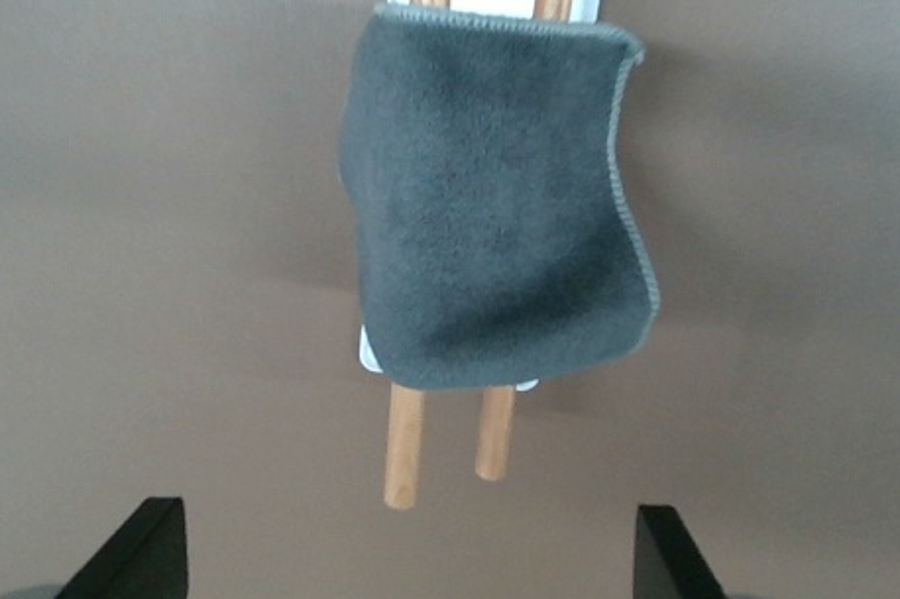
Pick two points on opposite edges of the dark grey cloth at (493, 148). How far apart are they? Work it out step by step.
True size ≈ 14.5 cm
Edges: (485, 16), (508, 384)
Apparent size = √((508 - 485)² + (384 - 16)²) = 369 px
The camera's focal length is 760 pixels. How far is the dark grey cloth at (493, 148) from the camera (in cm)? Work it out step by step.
Depth = focal length · true size / apparent size = 760 · 14.5 / 369 = 29.9 cm
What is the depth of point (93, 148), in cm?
42.7
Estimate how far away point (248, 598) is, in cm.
51.6
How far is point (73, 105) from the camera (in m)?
0.42
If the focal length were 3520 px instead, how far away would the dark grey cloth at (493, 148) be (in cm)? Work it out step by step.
Depth = focal length · true size / apparent size = 3520 · 14.5 / 369 = 138.3 cm
